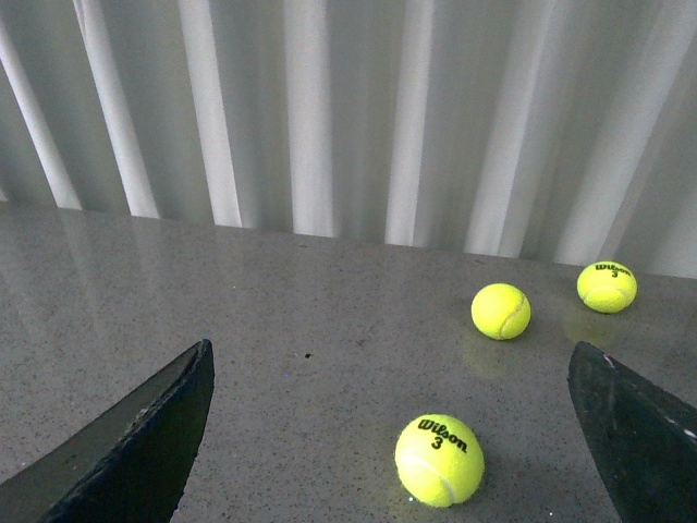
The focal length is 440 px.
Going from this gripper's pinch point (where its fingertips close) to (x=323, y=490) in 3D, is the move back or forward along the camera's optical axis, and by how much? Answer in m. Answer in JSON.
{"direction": "forward", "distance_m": 0.245}

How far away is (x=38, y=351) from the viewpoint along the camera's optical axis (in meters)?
0.472

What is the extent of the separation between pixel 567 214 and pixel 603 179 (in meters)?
0.067

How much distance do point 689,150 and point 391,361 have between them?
1.576 feet

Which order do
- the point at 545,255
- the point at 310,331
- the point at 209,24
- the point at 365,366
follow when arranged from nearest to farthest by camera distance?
the point at 365,366
the point at 310,331
the point at 209,24
the point at 545,255

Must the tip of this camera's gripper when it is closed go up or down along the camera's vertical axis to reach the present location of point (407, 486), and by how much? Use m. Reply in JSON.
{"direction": "down", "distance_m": 0.144}

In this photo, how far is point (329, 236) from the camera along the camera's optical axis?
73.0 cm

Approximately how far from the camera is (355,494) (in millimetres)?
346

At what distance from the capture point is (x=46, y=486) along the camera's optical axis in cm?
6.0

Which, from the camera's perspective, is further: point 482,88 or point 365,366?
point 482,88

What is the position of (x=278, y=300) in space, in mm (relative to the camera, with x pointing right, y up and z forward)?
(-92, -42, 571)

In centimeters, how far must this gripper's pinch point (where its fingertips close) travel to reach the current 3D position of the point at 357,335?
41.7

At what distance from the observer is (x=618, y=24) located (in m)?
0.506

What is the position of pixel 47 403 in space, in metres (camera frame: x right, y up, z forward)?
(-0.288, -0.130, 0.412)

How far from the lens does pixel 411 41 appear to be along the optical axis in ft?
1.804

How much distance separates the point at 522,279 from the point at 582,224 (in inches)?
4.82

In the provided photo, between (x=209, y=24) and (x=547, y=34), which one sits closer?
(x=547, y=34)

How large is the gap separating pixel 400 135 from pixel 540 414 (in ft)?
1.315

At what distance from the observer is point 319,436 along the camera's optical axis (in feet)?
1.283

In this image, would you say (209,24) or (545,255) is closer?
(209,24)

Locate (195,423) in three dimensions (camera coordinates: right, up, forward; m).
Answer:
(-0.031, -0.032, 0.089)

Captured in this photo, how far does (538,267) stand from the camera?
2.211 feet

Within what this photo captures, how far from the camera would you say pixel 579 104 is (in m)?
0.560

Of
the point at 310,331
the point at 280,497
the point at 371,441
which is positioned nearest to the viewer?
the point at 280,497

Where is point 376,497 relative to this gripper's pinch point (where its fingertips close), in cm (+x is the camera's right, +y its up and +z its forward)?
(1.3, -16.1, 24.2)

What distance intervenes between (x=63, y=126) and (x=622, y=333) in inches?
34.99

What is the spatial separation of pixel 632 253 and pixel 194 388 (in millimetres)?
734
